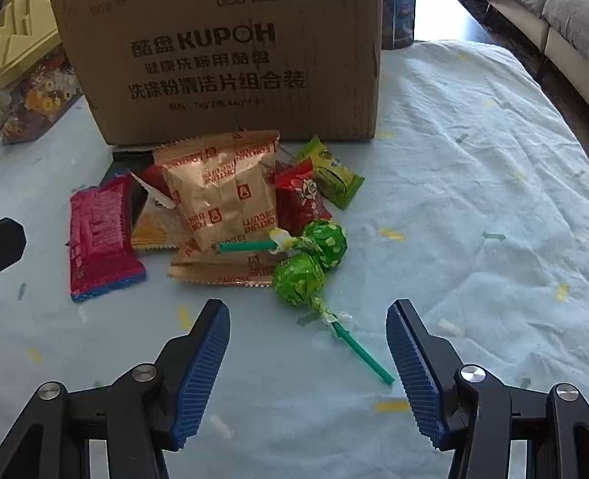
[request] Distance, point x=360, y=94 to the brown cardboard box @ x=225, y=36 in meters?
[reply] 0.093 m
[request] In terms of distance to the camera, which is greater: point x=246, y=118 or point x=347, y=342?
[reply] point x=246, y=118
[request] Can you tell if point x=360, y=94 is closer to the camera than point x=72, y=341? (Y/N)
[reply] N
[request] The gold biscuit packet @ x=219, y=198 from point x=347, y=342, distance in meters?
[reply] 0.090 m
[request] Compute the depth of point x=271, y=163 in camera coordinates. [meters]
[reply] 0.165 m
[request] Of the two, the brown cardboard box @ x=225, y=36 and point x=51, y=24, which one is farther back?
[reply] point x=51, y=24
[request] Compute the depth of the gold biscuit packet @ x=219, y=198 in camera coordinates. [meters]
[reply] 0.157 m
